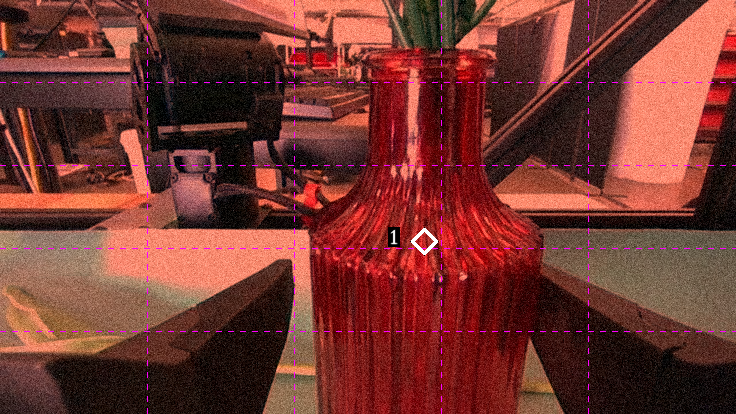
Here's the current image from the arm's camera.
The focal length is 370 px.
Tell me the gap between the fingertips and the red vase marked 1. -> I estimate 35 mm.
